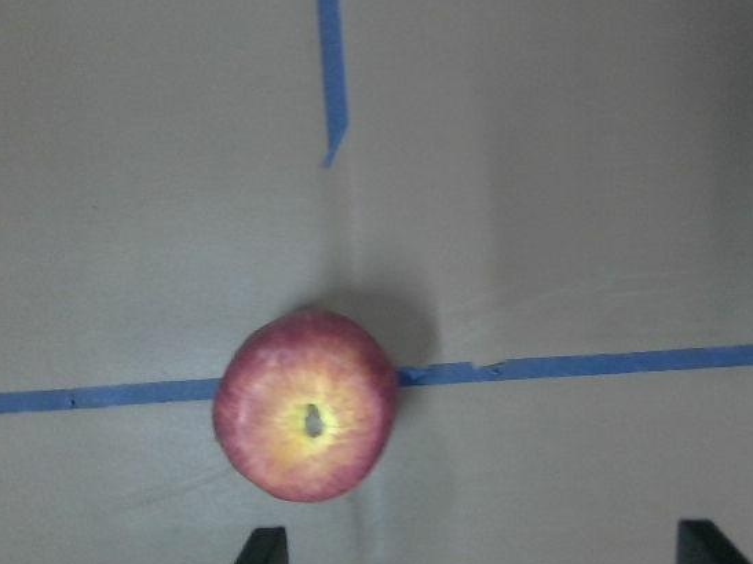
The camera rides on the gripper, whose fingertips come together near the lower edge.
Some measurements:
Operator: Fingertips to the apple @ (307, 392), what's the distance? I need it in millimetres. Just the number.
Robot: 105
